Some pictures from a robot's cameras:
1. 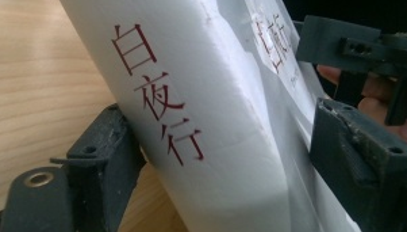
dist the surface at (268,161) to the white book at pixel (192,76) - 0.031 m
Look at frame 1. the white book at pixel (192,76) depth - 0.077 m
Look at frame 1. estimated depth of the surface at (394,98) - 0.177 m
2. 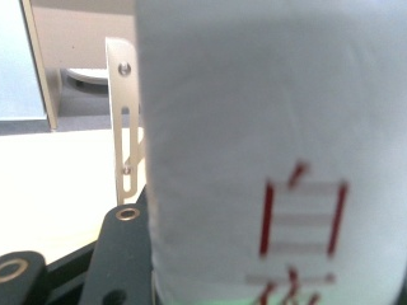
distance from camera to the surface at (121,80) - 0.218 m
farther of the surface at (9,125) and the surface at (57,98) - the surface at (57,98)
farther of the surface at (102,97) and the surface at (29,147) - the surface at (102,97)
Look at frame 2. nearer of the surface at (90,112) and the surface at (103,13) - the surface at (103,13)
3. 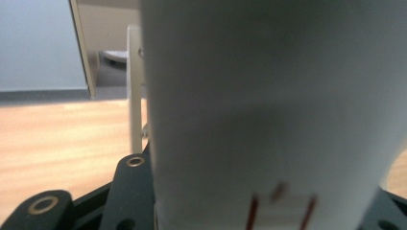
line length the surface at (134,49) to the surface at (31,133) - 0.220 m
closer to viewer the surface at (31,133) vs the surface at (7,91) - the surface at (31,133)
